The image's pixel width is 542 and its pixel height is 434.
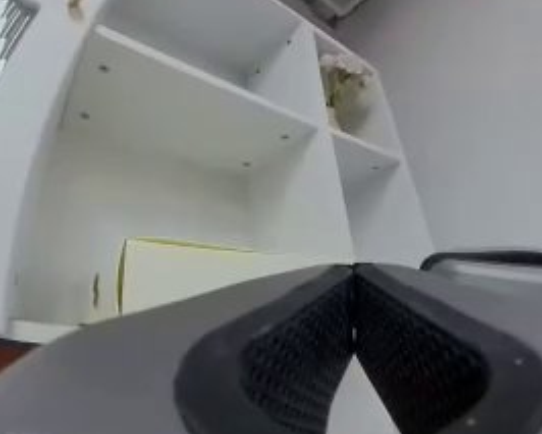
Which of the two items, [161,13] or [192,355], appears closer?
[192,355]

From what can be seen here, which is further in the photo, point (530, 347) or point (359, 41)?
point (359, 41)

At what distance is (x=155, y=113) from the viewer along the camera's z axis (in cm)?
50.0

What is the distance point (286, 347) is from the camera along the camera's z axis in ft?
0.276

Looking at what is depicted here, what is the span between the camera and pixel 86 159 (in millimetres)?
541

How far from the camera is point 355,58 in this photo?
0.714 metres

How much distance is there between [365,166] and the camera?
0.756 metres

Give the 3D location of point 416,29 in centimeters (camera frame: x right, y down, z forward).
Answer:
(64.9, -83.3, 110.9)

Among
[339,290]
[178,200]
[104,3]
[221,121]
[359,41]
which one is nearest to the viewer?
[339,290]

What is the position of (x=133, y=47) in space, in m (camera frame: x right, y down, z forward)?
(-0.195, -0.208, 0.368)

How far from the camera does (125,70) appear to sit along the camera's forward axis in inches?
15.89

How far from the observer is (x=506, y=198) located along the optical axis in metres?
0.808

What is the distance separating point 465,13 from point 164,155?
126.4 centimetres

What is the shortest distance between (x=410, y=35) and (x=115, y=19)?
120.6 centimetres

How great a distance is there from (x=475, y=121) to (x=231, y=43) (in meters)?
0.864

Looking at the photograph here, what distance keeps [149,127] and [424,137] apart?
3.174 ft

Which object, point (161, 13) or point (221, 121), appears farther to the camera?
point (161, 13)

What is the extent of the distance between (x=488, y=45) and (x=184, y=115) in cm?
110.5

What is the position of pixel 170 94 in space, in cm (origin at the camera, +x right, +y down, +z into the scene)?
(-16.3, -17.9, 45.8)

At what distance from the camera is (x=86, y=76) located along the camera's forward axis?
1.346 feet

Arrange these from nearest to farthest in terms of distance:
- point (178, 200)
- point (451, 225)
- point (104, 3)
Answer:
point (104, 3) < point (178, 200) < point (451, 225)

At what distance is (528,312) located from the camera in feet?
0.210

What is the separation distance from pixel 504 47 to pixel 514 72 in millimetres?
120
